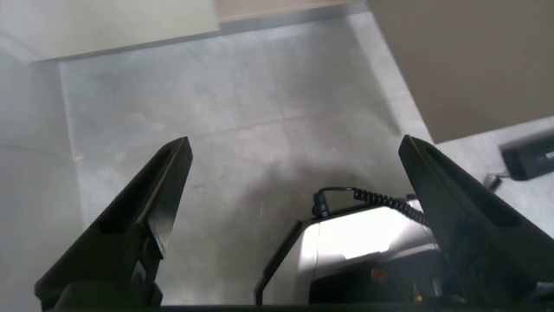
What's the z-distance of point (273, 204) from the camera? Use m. 0.736
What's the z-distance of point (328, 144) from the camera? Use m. 0.765
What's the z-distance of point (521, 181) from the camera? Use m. 0.773
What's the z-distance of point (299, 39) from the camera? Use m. 0.771
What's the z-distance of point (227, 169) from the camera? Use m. 0.732
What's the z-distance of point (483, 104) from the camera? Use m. 0.491
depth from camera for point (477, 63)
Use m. 0.473
